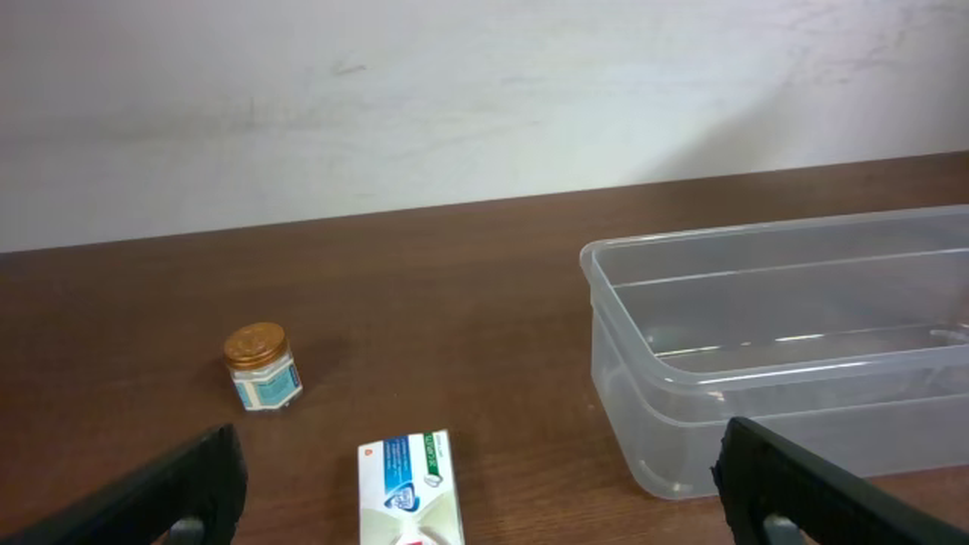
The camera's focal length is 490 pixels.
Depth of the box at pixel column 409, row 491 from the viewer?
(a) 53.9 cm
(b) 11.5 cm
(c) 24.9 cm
c
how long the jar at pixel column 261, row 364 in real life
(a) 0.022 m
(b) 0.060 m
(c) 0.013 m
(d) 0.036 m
b
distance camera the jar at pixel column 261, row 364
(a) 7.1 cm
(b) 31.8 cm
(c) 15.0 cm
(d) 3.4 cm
b
